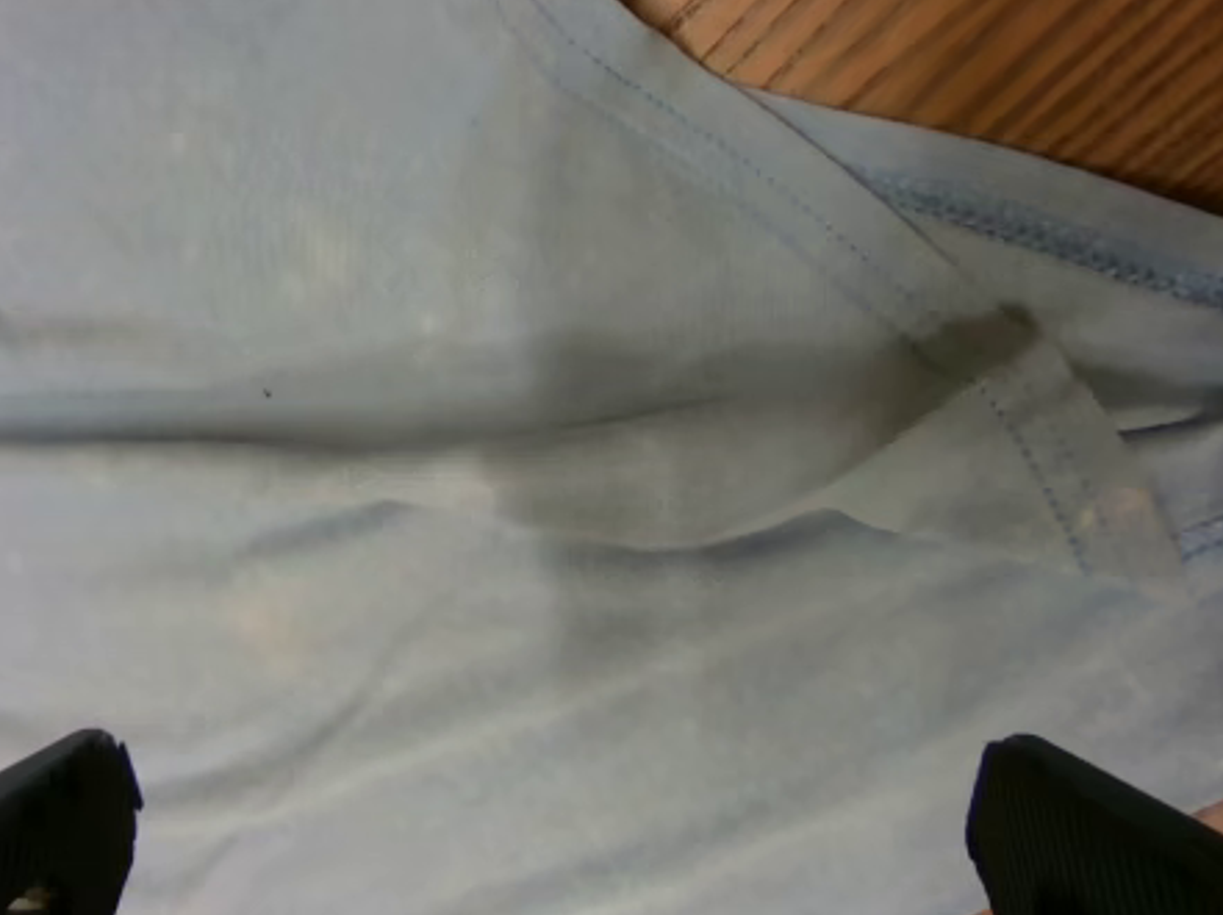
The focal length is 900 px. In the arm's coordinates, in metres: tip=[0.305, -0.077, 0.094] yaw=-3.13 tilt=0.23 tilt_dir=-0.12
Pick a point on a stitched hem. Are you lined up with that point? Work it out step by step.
Stitched hem: pixel (1116, 245)
Spot straight below the gripper: (664, 439)
Error right in the picture ≈ 0.075 m
Error up in the picture ≈ 0.042 m
Picture right, in the arm's axes = (cos(yaw), sin(yaw)) = (cos(-3.13), sin(-3.13)) = (-1.000, -0.012)
Picture up, in the arm's axes = (-sin(yaw), cos(yaw)) = (0.012, -1.000)
Move = error right × picture right + error up × picture up = 0.075 × (-1.000, -0.012) + 0.042 × (0.012, -1.000) = (-0.074, -0.043) m
Target = tip + move = (0.305, -0.077) + (-0.074, -0.043) = (0.231, -0.120) m
Distance to move = √((-0.074)² + (-0.043)²) = 0.086 m
Lined up (within 0.02 m)? 0.086 ≥ 0.02, so no
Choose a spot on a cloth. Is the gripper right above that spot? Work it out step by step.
Cloth: pixel (370, 372)
Spot straight below the gripper: (664, 439)
Error right in the picture ≈ -0.066 m
Error up in the picture ≈ 0.008 m
Picture right, in the arm's axes = (cos(yaw), sin(yaw)) = (cos(-3.13), sin(-3.13)) = (-1.000, -0.012)
Picture up, in the arm's axes = (-sin(yaw), cos(yaw)) = (0.012, -1.000)
Move = error right × picture right + error up × picture up = -0.066 × (-1.000, -0.012) + 0.008 × (0.012, -1.000) = (0.066, -0.007) m
Target = tip + move = (0.305, -0.077) + (0.066, -0.007) = (0.371, -0.084) m
Distance to move = √(0.066² + (-0.007)²) = 0.066 m
Lined up (within 0.02 m)? 0.066 ≥ 0.02, so no
